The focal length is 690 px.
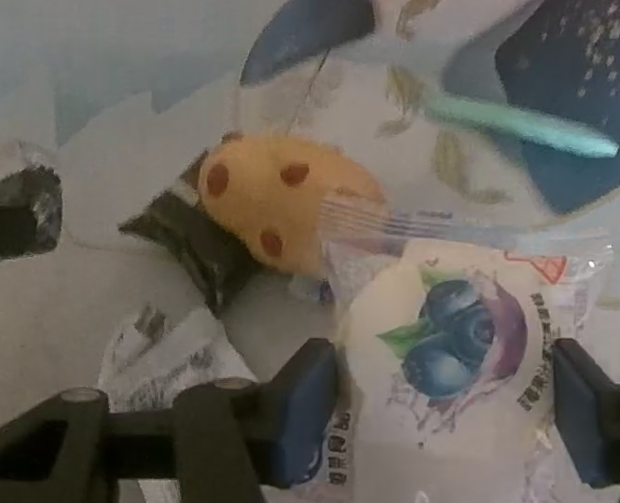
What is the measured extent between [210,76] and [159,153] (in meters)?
0.058

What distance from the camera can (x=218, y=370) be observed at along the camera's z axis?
269 mm

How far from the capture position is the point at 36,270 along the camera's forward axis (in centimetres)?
34.1

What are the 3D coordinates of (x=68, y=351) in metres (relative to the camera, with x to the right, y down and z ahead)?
(-0.113, 0.047, 0.307)

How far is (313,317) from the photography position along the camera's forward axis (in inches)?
11.13

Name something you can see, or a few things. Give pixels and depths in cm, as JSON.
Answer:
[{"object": "wrapped blueberry pastry", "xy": [452, 356], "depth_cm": 13.0}]

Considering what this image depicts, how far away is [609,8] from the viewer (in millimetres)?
338

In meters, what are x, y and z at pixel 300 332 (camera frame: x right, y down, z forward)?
(-0.004, 0.032, 0.280)

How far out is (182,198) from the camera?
11.66 inches

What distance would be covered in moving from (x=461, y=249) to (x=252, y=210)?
121 mm

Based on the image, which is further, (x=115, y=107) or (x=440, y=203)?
(x=115, y=107)

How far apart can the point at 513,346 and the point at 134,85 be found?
335 mm

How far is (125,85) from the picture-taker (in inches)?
16.07

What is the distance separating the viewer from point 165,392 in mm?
269

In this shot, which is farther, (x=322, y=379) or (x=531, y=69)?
(x=531, y=69)

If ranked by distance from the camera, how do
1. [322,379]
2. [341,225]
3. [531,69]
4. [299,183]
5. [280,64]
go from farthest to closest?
1. [280,64]
2. [531,69]
3. [299,183]
4. [341,225]
5. [322,379]

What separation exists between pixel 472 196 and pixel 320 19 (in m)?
0.163

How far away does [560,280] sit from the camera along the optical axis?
0.136 m
